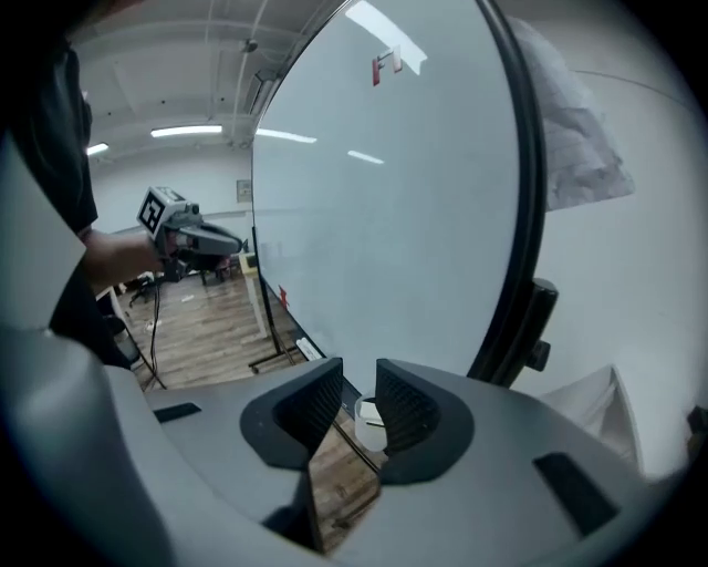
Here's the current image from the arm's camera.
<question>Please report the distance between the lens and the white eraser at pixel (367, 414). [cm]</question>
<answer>~18.7 centimeters</answer>
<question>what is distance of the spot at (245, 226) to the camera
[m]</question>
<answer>~3.433 meters</answer>
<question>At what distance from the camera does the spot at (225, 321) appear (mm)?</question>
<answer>~1790 millimeters</answer>
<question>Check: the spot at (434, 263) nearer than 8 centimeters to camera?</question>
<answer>No</answer>
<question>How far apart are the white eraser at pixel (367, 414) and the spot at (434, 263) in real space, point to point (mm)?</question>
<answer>~211 millimeters</answer>
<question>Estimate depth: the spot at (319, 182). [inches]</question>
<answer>~11.1 inches</answer>
